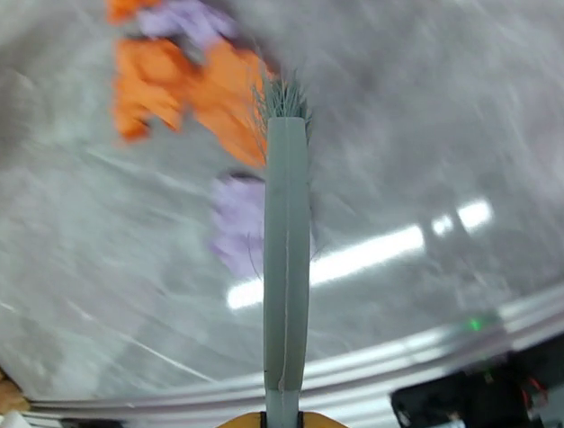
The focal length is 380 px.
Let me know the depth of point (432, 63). approximately 0.219 metres
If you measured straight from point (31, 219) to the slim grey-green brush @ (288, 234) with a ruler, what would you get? approximately 0.395 metres
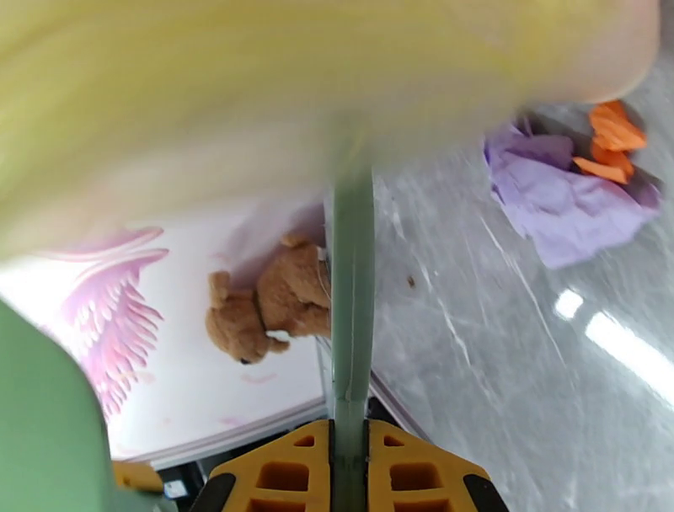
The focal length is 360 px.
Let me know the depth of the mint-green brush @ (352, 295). approximately 0.078 metres
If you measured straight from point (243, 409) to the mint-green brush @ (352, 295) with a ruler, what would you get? approximately 0.761 metres
